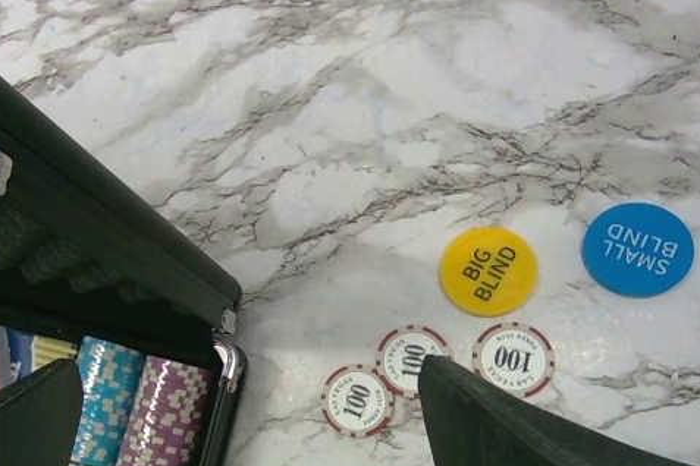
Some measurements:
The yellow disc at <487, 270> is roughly 5 cm across.
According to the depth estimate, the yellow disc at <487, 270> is 31 cm from the camera.
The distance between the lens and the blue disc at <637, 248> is 29 cm.
